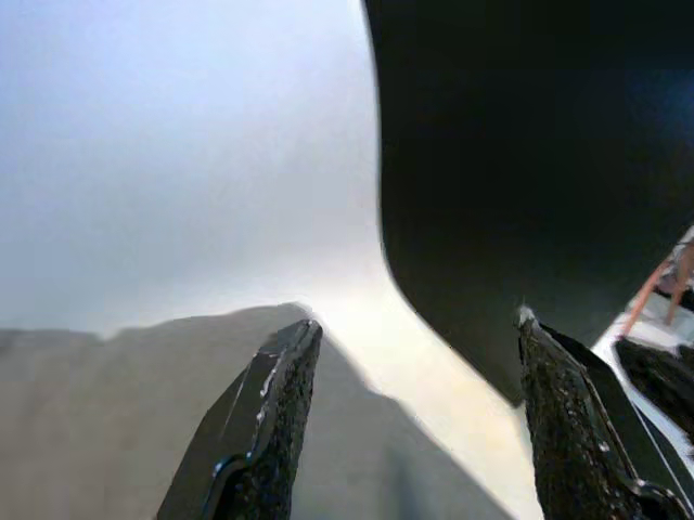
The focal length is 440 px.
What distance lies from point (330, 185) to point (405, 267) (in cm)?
13.1

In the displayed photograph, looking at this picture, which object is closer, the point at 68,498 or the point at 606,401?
the point at 606,401

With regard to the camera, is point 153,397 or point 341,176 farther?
point 341,176

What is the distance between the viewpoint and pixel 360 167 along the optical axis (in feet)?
1.48

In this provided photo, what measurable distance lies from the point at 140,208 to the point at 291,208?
0.474 ft

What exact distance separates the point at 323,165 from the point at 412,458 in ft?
0.90

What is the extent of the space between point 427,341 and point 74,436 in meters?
0.34

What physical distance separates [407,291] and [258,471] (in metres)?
0.44

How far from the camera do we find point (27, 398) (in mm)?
246

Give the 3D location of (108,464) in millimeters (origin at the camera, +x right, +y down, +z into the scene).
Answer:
(-122, 104, 220)

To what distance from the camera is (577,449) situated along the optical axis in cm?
7.6

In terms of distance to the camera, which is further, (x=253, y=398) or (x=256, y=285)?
(x=256, y=285)

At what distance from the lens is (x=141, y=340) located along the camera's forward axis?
1.054 ft

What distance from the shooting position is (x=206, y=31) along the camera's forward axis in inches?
12.60

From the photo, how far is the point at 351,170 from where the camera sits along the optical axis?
0.45 m

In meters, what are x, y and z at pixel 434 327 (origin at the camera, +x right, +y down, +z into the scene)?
(0.093, 0.077, 0.492)

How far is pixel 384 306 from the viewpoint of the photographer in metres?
0.48

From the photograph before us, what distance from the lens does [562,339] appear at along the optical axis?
9.3 cm

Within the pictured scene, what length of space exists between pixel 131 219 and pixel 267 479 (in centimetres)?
29.9

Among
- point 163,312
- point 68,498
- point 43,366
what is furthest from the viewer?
point 163,312

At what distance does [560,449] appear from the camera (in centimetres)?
8.1

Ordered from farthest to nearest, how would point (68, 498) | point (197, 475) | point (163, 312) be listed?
point (163, 312) → point (68, 498) → point (197, 475)

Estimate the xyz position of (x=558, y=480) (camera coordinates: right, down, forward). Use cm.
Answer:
(3.8, 4.1, 8.1)
